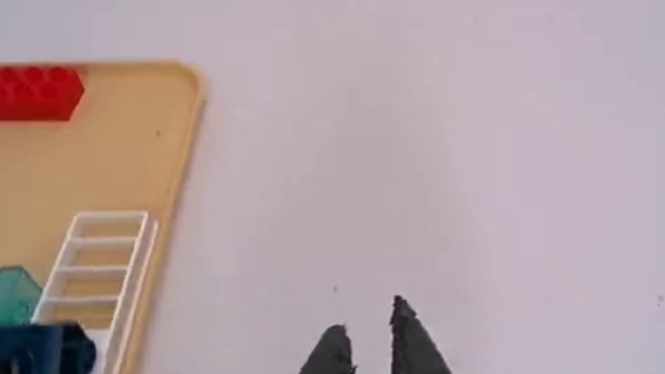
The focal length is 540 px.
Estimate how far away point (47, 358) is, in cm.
19.1
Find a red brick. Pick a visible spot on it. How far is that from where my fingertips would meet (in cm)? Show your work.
Where the fingertips would meet: at (372, 349), depth ≈ 9.5 cm
Red brick: at (21, 95), depth ≈ 33.3 cm
Forward = object depth - fingertip depth = 33.3 - 9.5 = 23.8 cm
Right of the fingertips ≈ -21.8 cm
Down from the fingertips ≈ -7.2 cm
Total distance = √(forward² + right² + down²) = √(23.8² + (-21.8)² + (-7.2)²) = 33.1 cm
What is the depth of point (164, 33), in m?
0.413
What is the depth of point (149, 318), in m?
0.256
